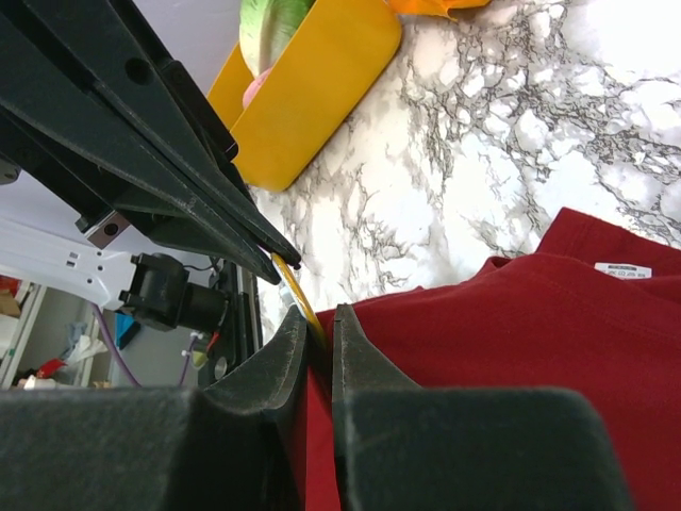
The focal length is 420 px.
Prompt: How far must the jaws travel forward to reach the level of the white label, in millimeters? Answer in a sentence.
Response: In the pointing direction, the distance still to close between the jaws and the white label is 63 mm.

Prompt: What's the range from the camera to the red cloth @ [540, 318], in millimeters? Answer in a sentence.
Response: The red cloth @ [540, 318] appears at a camera distance of 207 mm.

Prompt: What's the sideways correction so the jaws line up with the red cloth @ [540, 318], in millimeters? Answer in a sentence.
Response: Laterally, the red cloth @ [540, 318] lies away from the gripper tips by 104 mm right.

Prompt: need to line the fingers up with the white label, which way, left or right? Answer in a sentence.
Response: The lateral correction needed for the white label is to the right.

